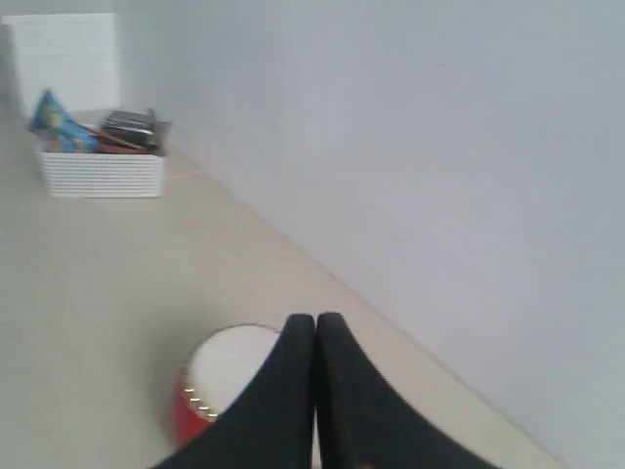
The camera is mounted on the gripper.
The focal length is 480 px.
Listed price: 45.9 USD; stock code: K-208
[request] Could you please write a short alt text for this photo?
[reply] A dark gripper reaches over a red and white drum beside a pale wall, with a filled white basket in the background.
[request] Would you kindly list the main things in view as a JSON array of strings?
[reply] ["dark gripper", "red drum with a white top", "white basket holding assorted items", "pale wall", "beige surface"]
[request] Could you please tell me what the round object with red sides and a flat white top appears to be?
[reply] A drum, possibly a toy
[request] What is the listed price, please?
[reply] 45.9 USD
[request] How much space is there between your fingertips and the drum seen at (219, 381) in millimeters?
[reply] About 361 millimetres
